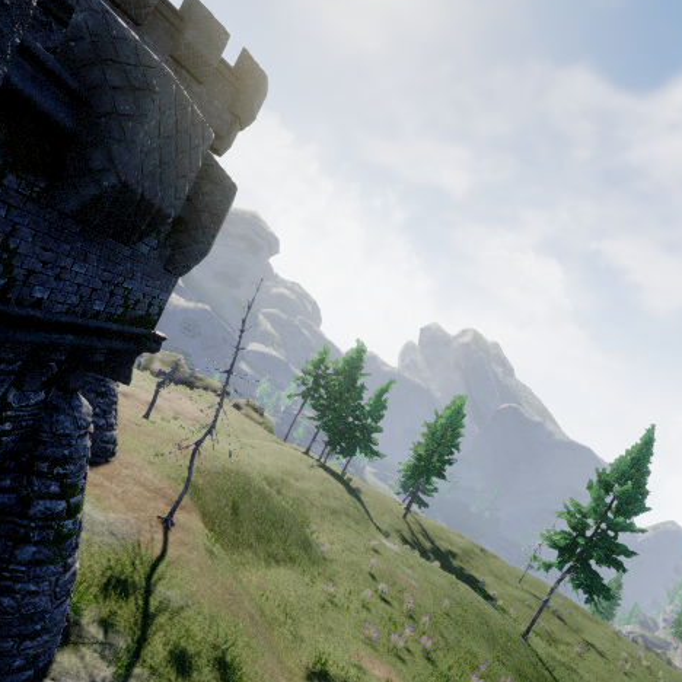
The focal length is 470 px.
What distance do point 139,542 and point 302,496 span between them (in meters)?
18.6

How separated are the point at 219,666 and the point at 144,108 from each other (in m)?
11.8

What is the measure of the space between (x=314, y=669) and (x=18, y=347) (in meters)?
13.3

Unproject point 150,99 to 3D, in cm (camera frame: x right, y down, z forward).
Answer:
(-204, -256, 489)

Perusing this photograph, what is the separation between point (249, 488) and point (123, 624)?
41.3 ft

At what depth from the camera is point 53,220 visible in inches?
202

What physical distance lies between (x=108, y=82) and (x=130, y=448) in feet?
57.0

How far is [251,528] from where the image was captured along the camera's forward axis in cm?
2041

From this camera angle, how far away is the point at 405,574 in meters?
27.5

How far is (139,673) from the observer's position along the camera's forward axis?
362 inches

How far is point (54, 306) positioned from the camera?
575 cm

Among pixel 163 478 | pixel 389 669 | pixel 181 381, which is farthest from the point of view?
pixel 181 381

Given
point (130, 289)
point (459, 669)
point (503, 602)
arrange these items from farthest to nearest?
point (503, 602) → point (459, 669) → point (130, 289)

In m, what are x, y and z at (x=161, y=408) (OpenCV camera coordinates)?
(-14.89, 5.61, 36.92)

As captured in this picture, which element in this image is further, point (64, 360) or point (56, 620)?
point (56, 620)

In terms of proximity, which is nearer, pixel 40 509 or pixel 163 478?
pixel 40 509

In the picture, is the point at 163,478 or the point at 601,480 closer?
the point at 163,478

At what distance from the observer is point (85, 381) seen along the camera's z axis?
641 inches

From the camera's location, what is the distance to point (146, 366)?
220 feet

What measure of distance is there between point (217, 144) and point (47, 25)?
608 centimetres

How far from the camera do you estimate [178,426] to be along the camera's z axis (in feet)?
107

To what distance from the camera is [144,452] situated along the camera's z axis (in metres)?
19.5

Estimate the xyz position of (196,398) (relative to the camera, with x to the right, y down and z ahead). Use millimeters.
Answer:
(-17005, 6754, 52605)
